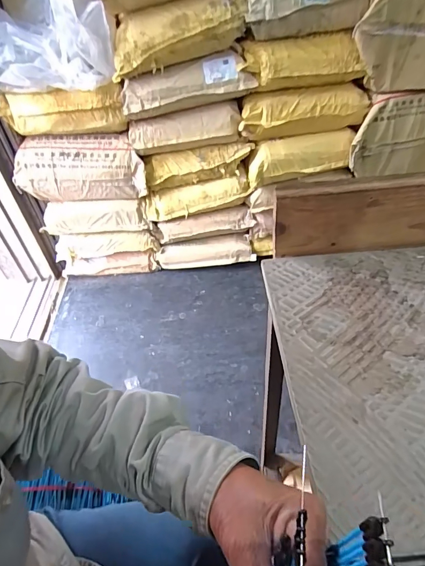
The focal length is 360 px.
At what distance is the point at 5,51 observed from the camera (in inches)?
42.78

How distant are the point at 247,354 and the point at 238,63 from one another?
0.955 meters

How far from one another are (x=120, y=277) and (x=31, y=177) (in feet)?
1.702

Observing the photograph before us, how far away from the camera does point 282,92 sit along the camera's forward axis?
1250 millimetres

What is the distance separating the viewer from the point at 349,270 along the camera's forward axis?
0.467m

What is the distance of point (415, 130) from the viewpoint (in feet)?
4.254

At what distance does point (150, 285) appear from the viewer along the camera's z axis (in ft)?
5.125

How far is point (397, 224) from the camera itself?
0.471 metres

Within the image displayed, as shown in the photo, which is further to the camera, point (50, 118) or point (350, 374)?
point (50, 118)

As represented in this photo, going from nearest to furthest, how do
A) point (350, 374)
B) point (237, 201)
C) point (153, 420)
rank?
point (153, 420) → point (350, 374) → point (237, 201)

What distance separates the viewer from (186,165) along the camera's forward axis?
1367 mm

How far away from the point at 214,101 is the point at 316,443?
1.196 meters

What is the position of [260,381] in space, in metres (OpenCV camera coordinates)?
(0.158, 0.335, 1.206)

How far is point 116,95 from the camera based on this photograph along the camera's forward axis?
118.2cm

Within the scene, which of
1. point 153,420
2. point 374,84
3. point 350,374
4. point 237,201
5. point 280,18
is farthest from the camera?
point 237,201

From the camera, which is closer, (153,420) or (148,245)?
(153,420)

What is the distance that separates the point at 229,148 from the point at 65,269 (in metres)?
0.837

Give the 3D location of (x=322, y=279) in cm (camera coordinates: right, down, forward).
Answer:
(13.6, -0.3, 45.9)

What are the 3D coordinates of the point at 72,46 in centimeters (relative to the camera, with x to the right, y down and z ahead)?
(-40.1, -66.9, 107.0)

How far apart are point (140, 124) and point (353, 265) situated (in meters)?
1.043

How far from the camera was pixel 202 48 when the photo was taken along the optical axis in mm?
1154

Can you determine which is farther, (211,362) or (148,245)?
(148,245)

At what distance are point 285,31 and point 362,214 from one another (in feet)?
3.100
